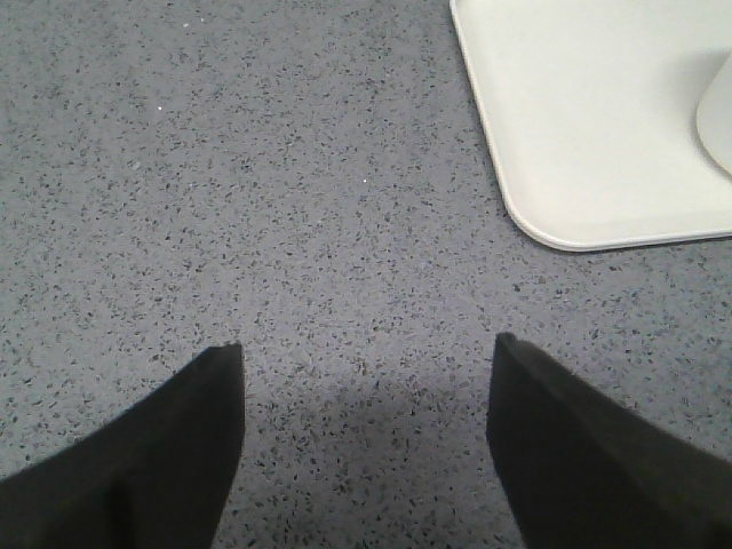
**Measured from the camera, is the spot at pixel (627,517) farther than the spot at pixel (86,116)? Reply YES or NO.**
NO

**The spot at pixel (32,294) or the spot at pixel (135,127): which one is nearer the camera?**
The spot at pixel (32,294)

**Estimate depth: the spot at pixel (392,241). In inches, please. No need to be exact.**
Roughly 11 in

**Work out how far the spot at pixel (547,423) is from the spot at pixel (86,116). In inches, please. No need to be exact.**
Roughly 13 in

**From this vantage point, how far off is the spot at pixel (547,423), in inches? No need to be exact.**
Roughly 3 in

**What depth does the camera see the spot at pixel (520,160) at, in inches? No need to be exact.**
Roughly 12 in

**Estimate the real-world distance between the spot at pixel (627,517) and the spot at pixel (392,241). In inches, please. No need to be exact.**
Roughly 9 in

